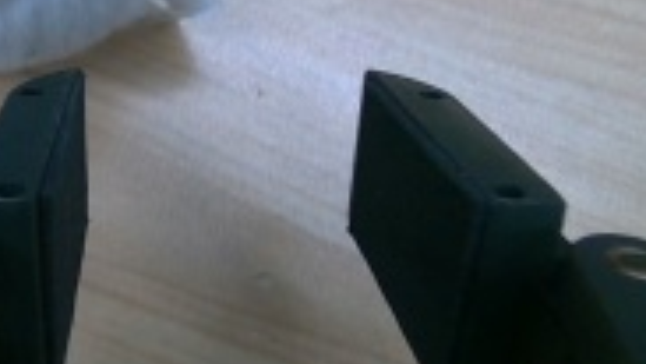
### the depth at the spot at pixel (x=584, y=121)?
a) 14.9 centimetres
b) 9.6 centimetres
a

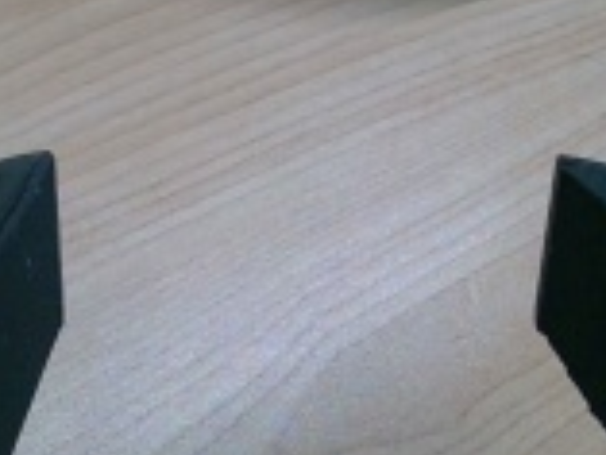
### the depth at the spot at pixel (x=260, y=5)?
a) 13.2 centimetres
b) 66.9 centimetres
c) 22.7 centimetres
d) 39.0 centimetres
c

